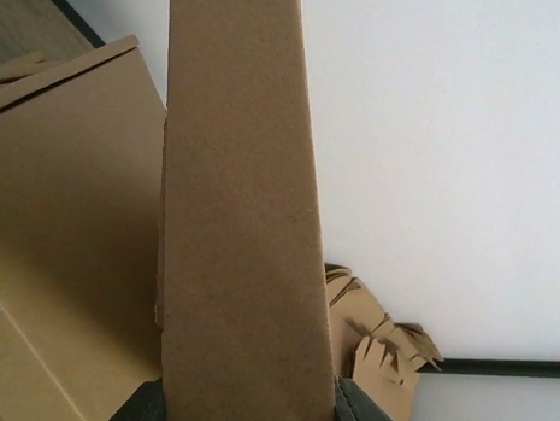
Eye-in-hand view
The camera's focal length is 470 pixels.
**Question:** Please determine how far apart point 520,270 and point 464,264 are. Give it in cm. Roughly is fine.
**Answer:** 8

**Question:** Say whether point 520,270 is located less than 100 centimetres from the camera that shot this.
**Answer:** Yep

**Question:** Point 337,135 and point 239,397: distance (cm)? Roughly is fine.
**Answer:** 41

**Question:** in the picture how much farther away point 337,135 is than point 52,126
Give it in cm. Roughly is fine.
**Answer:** 31

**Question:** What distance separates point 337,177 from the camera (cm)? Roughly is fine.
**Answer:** 54

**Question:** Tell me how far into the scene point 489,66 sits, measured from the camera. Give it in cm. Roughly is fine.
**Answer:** 38

